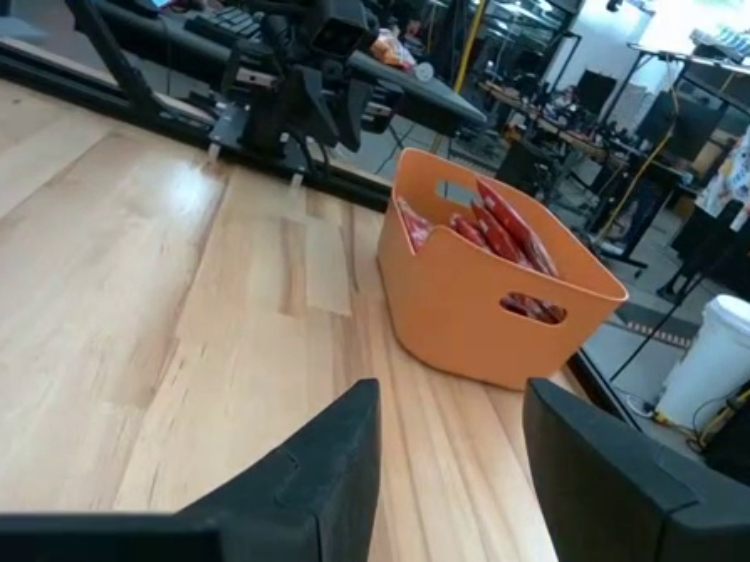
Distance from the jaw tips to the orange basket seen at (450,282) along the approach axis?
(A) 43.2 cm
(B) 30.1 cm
(B)
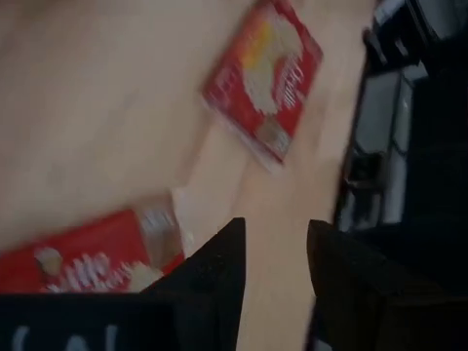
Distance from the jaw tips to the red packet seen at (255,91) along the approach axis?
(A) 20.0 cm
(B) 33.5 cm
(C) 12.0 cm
(A)
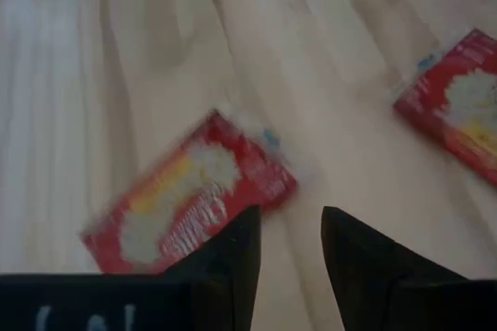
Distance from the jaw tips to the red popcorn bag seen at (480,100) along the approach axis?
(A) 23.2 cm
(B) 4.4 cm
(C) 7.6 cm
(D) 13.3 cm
(D)
